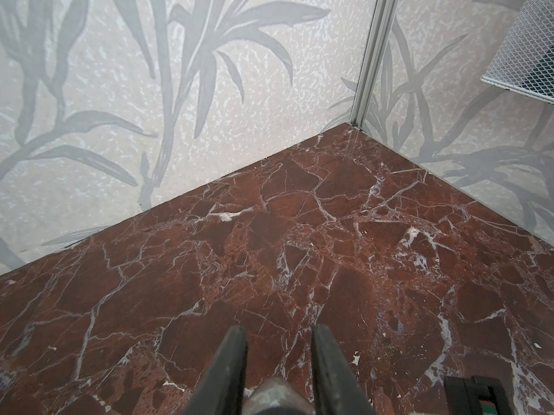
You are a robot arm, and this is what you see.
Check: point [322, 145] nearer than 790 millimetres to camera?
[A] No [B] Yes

[B] Yes

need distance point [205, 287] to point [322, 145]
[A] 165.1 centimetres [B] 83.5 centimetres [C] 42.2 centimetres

[C] 42.2 centimetres

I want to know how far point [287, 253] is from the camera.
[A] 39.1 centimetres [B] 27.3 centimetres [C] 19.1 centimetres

[A] 39.1 centimetres

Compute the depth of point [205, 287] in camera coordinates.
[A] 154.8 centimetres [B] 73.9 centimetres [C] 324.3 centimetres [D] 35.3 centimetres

[D] 35.3 centimetres

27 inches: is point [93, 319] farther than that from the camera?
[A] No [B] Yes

[A] No

